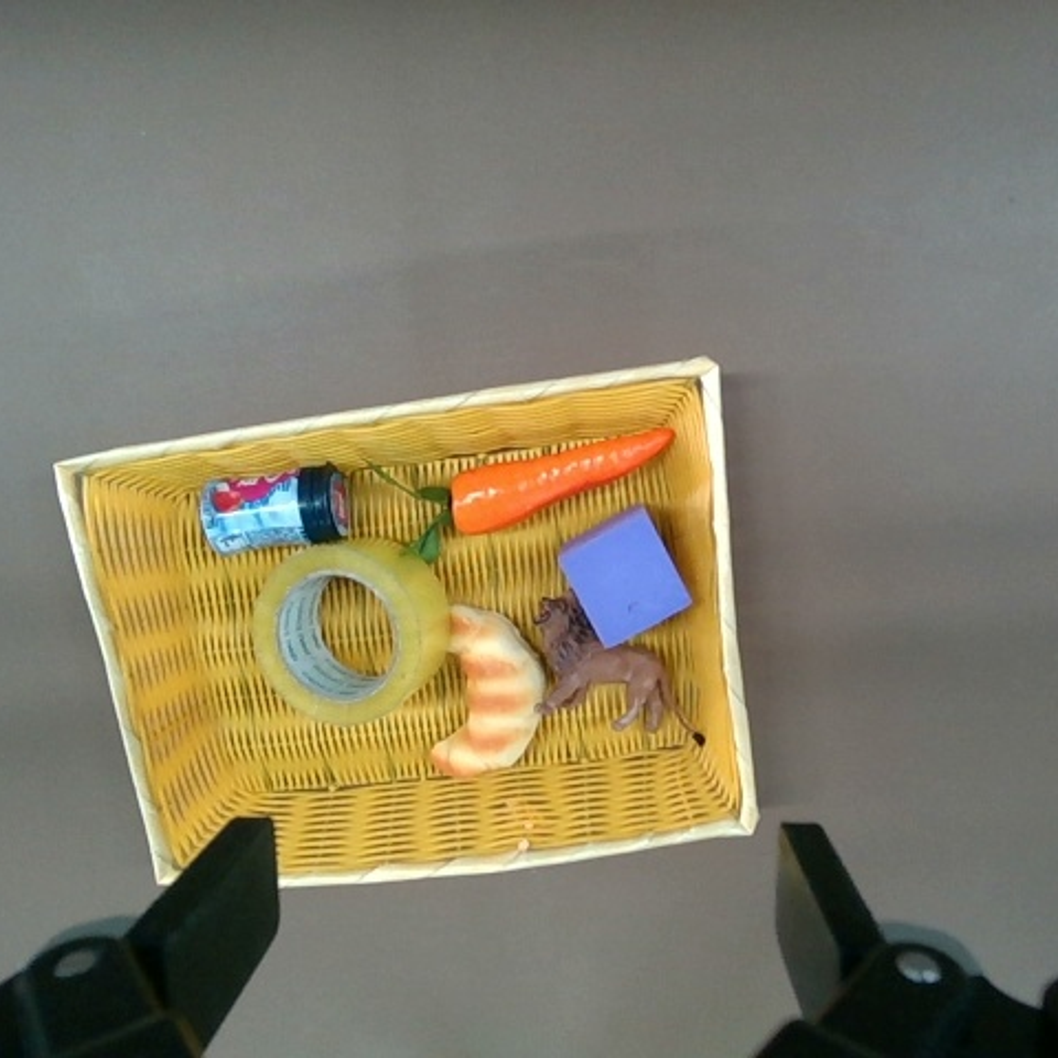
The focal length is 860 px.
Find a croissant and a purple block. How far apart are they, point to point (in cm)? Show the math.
Croissant: pixel (501, 666), depth ≈ 53.5 cm
Purple block: pixel (618, 567), depth ≈ 50.3 cm
Difference in the image plane ≈ 9.6 cm
Depth difference = 53.5 − 50.3 = 3.2 cm
Straight-line distance = √(difference in the image plane² + depth difference²) = √(9.6² + 3.2²) = 10.1 cm
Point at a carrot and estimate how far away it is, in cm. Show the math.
Location: (501, 494)
Edges: (452, 507), (651, 457)
Apparent size = √((651 − 452)² + (507 − 457)²) = 205 px
Real size ≈ 12.3 cm
Distance = focal length × real size ÷ apparent size = 860 × 12.3 ÷ 205 = 51.6 cm
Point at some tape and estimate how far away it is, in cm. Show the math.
Location: (318, 684)
Edges: (254, 632), (448, 632)
Apparent size = 448 − 254 = 194 px
Real size ≈ 11.9 cm
Distance = focal length × real size ÷ apparent size = 860 × 11.9 ÷ 194 = 52.8 cm
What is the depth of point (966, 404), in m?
0.538
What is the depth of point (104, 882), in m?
0.606
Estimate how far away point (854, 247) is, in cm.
52.4
